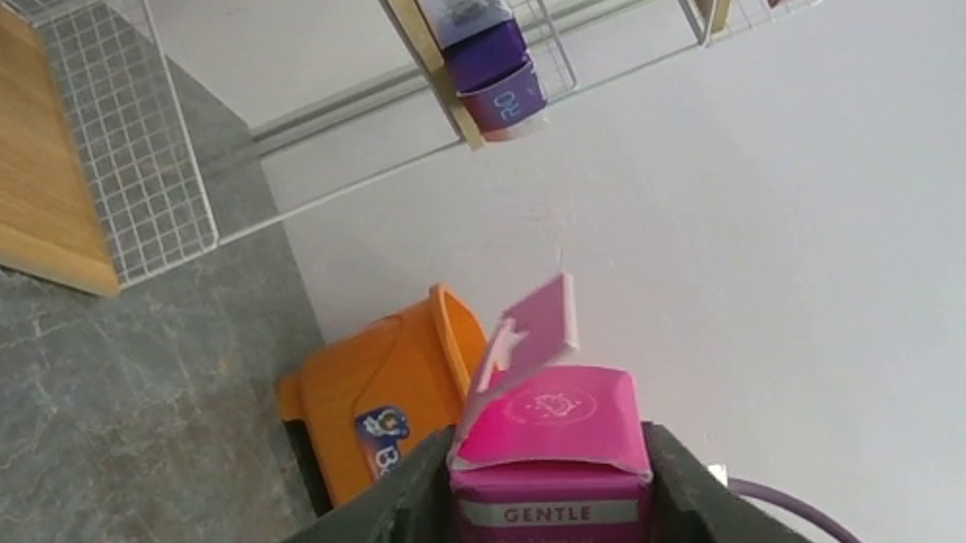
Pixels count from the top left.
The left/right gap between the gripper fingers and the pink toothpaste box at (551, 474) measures 0.1 cm to the right.
